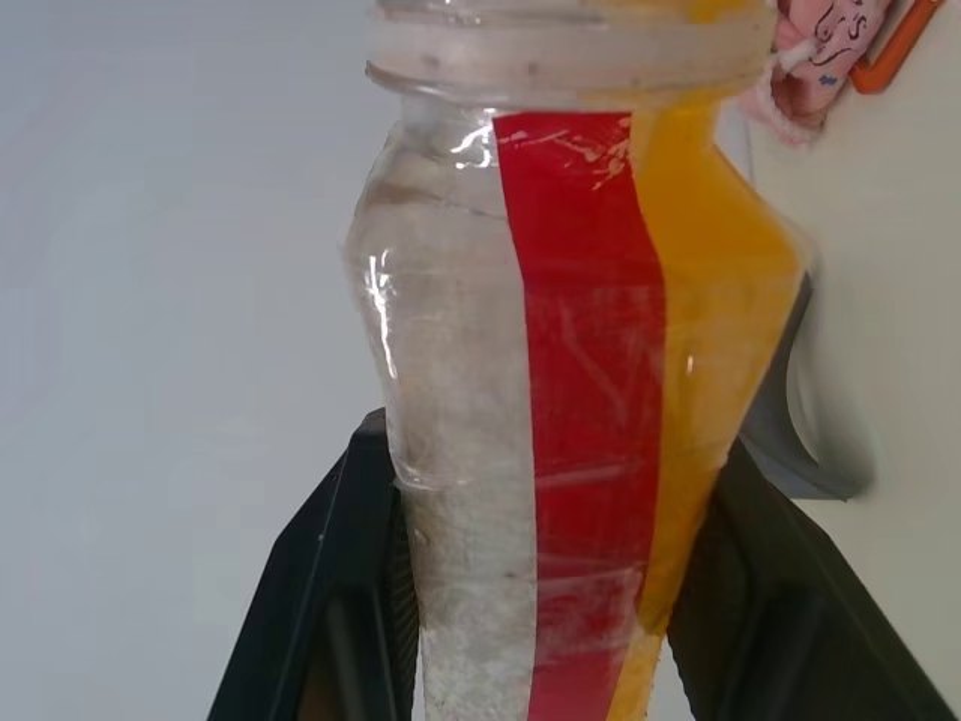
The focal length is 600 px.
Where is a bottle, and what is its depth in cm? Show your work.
Position in the image: (538, 431)
Endpoints: (376, 360), (769, 360)
Size in the image = 769 - 376 = 393 px
Real size ≈ 4.1 cm
Depth = focal length · real size / size in the image = 600 · 4.1 / 393 = 6.3 cm
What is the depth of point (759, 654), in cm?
6.1
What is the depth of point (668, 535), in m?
0.067
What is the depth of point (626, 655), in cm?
7.6
